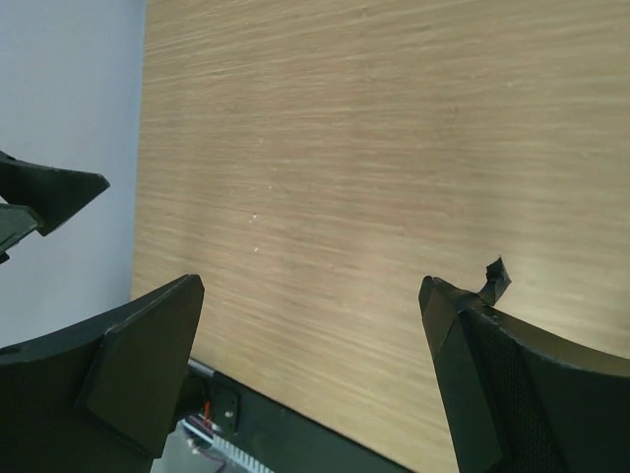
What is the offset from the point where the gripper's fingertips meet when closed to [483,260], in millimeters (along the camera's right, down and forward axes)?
(176, 7, 247)

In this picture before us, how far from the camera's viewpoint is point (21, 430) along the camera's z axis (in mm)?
62

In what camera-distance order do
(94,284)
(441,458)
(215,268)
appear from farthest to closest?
(94,284)
(215,268)
(441,458)

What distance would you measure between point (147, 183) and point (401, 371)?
580mm

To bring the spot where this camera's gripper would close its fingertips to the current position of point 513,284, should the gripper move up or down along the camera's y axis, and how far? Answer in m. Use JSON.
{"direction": "down", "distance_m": 0.030}

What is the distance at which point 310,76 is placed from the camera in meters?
0.515

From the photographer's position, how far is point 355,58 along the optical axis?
475mm

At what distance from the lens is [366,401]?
0.481 metres

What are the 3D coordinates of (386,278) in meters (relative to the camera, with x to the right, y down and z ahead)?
(0.083, 0.050, 0.460)

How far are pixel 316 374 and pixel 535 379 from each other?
0.481 metres

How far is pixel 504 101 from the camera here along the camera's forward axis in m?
0.380

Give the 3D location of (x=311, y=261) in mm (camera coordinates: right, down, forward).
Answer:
(-7, 35, 523)

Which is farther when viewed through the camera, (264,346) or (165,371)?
(264,346)

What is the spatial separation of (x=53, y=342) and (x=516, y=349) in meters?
0.096

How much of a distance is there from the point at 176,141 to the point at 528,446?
708 millimetres

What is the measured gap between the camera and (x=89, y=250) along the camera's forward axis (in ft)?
2.546

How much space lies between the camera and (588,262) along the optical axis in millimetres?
345

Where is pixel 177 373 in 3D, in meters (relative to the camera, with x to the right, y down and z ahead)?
(-0.045, 0.045, 0.124)

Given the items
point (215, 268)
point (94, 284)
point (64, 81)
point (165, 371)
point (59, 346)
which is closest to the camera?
point (59, 346)

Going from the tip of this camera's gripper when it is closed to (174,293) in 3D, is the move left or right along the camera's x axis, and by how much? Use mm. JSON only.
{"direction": "left", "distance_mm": 42}

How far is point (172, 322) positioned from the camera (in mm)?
119

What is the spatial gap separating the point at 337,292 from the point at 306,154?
189 mm

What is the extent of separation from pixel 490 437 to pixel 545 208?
1.092 feet

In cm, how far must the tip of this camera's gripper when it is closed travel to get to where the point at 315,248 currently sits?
36.9

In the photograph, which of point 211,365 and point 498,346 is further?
point 211,365

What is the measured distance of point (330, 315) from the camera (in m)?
0.508

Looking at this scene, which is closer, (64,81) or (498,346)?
(498,346)
